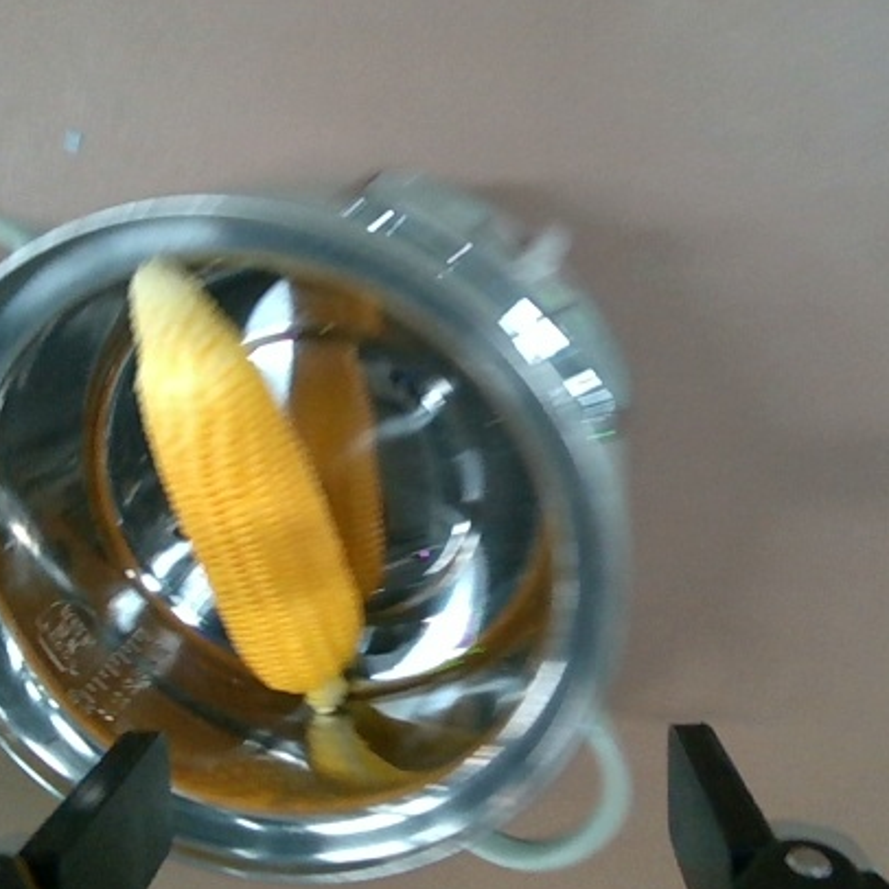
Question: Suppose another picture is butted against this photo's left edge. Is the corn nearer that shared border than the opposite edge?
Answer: Yes

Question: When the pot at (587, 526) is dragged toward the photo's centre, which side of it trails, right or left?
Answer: Right

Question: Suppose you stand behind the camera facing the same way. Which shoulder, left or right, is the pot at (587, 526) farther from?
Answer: Left

